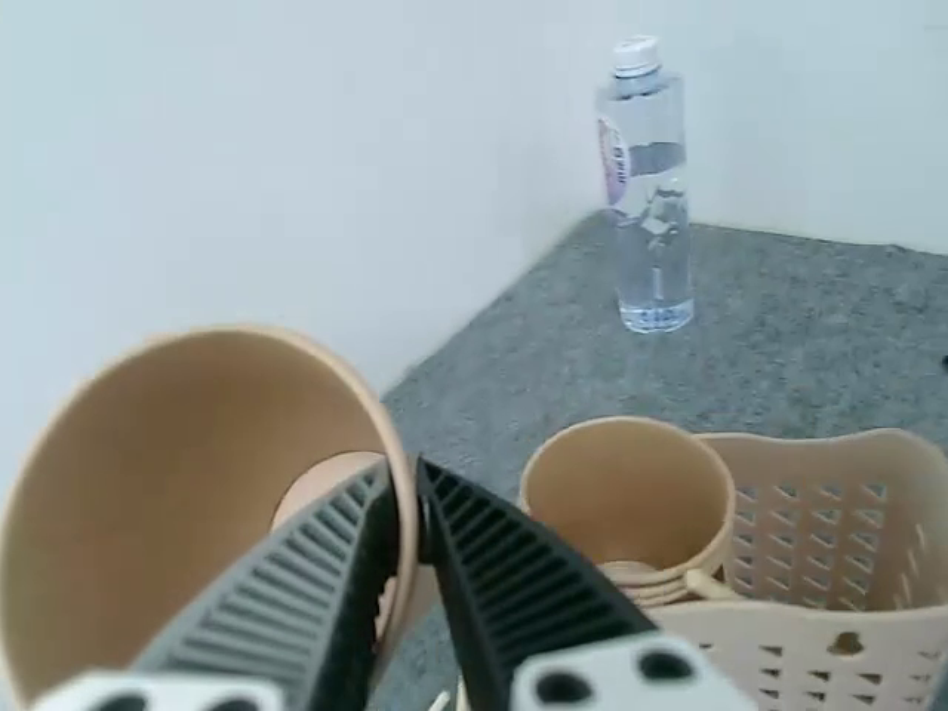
Query: Which side should I shove the cup from, left or right, so it slides out of the frame across the closer side edge?
Result: Left.
Query: After rotating the image 180 degrees, would the bottle @ column 640, row 104 be shown higher than the cup?
Result: No.
Query: Should a rope on the cup be pulled leftwards to centre it in the frame?
Result: Yes.
Query: Viewed upside down, would the bottle @ column 640, row 104 look higher in the photo than the cup?
Result: No.
